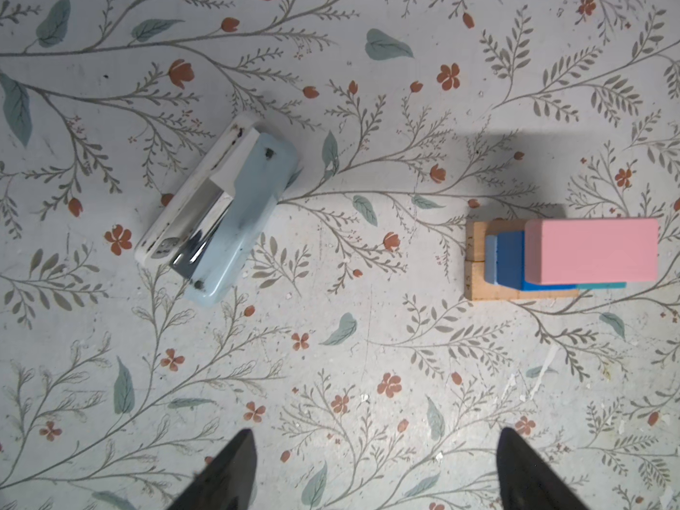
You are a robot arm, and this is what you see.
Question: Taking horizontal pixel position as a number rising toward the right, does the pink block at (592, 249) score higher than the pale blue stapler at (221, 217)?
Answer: yes

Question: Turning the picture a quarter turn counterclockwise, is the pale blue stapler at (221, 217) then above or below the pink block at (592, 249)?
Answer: below

